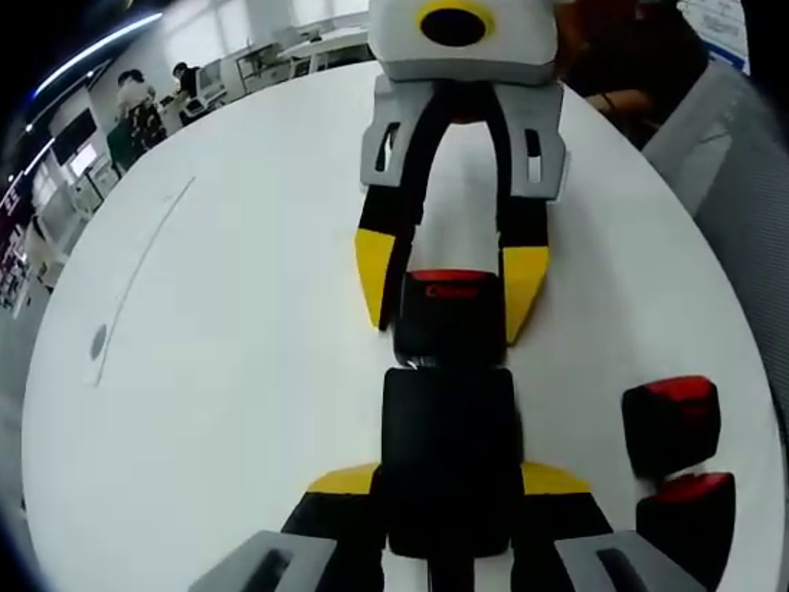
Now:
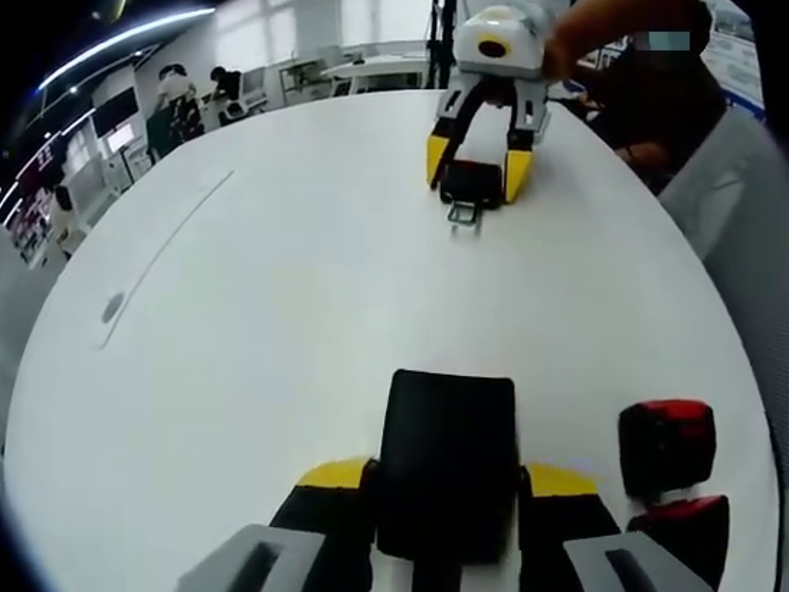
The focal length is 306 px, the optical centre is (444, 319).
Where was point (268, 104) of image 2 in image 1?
[228, 95]
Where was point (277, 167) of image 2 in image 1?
[238, 165]
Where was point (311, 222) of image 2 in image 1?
[279, 219]
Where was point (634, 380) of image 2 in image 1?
[634, 353]
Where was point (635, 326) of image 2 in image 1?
[631, 293]
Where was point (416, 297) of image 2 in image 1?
hidden
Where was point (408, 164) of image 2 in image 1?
hidden
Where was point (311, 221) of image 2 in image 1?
[279, 218]
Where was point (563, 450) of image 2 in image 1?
[568, 435]
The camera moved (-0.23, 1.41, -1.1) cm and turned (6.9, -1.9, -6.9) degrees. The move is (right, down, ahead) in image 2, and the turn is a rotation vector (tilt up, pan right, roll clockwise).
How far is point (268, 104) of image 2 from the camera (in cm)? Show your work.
Same point in image 1: (228, 95)
Lens distortion: too large to triangulate
Depth by eye ≈ 292.0 cm
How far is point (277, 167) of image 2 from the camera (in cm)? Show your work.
Same point in image 1: (238, 165)
Lens distortion: too large to triangulate
Depth by eye ≈ 31.1 cm
